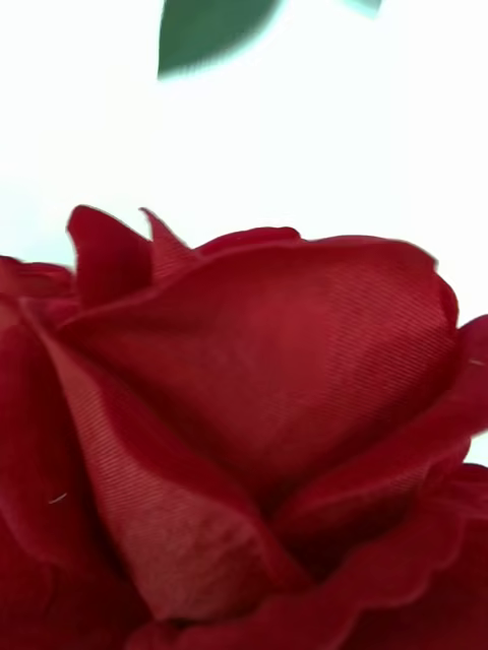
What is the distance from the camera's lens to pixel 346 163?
16.9 centimetres

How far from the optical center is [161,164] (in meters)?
0.186

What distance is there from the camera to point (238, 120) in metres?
0.178

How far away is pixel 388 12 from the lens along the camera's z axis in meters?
0.164

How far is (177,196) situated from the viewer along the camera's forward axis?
0.607ft

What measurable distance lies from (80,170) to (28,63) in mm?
63

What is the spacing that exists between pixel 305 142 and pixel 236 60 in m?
0.050

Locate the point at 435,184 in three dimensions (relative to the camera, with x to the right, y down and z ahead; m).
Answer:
(0.081, -0.058, 0.162)

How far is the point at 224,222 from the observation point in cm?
18.1

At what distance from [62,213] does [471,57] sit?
7.56 inches

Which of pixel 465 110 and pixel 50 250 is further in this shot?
pixel 50 250

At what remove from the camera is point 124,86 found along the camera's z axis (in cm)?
18.9

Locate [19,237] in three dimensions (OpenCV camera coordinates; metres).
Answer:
(-0.112, -0.046, 0.203)

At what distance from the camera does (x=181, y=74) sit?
18.2cm

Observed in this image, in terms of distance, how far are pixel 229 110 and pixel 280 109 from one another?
23 mm

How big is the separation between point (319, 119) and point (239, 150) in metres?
0.037

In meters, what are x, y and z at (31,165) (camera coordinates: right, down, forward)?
(-0.105, -0.082, 0.201)

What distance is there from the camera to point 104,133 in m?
0.192

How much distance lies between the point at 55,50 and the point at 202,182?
0.342 feet
